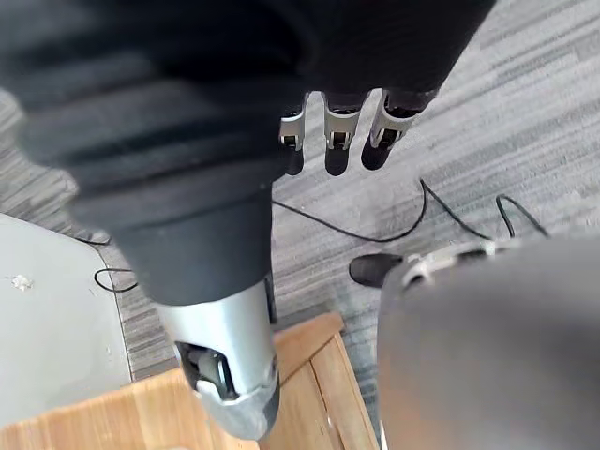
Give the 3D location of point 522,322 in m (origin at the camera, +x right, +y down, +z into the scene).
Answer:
(0.082, 0.031, 0.101)

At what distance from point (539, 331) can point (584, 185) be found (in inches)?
24.10

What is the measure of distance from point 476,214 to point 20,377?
35.93 inches

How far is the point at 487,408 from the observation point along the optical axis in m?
0.091

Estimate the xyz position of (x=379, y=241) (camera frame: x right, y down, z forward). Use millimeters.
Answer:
(183, 13, 598)

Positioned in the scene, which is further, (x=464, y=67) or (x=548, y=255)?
(x=464, y=67)

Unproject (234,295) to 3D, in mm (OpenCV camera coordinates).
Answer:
(-13, 13, 62)

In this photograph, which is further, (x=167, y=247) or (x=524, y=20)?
(x=524, y=20)

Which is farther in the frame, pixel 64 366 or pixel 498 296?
pixel 64 366

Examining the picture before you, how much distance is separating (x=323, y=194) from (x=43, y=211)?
0.972 metres

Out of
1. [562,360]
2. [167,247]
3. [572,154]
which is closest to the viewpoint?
[167,247]

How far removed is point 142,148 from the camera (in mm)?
44

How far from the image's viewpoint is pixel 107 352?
0.711 metres

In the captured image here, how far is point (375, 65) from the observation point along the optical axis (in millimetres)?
67

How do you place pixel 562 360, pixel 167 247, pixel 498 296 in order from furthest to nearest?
pixel 498 296 > pixel 562 360 > pixel 167 247

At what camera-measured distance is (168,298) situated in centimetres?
5.8

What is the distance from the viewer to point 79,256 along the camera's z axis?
0.755 meters

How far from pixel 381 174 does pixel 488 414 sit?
57.8 centimetres

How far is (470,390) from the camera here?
0.100 metres

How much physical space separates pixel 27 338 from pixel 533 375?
774 millimetres

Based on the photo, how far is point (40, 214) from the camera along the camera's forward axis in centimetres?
96.3

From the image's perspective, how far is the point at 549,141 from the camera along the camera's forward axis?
20.80 inches

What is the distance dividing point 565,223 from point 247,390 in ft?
2.156
